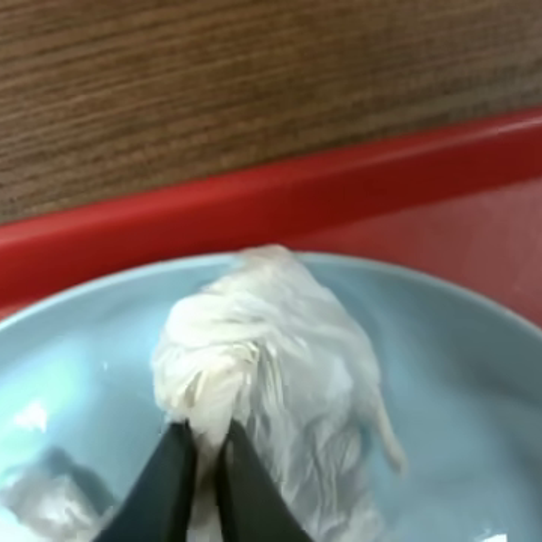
Projected onto the approach axis, the distance from the fingertips to the plate at 511,393 comes to 0.8 cm.
The gripper is lined up with the plate at 511,393 once it moves 6.3 cm right and 0.6 cm up.
Lining up the fingers on the crumpled white paper at 270,354 means moving them 1.2 cm right and 1.8 cm up.
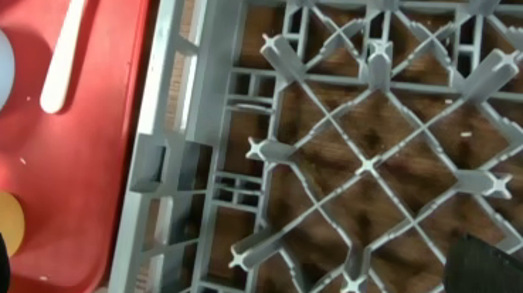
Projected onto the approach axis, the distance from the fingertips to the large square grey plastic crate at 387,88 comes to 18.4 cm.
